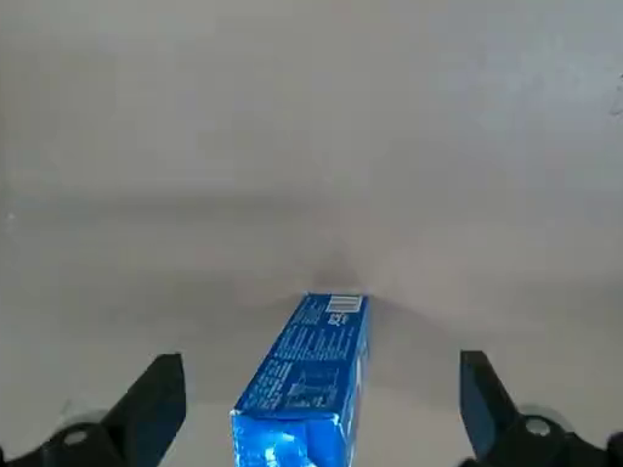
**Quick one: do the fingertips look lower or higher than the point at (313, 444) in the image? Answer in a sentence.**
In the image, the fingertips appear higher than the point at (313, 444).

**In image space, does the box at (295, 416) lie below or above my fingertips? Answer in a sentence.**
The box at (295, 416) appears below the fingertips in the 2D image.

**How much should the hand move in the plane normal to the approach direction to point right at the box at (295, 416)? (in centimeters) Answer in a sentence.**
To line the gripper up with the box at (295, 416) in its own frame, it should move 1.8 cm left and 5.8 cm down.

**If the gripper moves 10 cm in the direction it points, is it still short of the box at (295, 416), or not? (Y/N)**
N

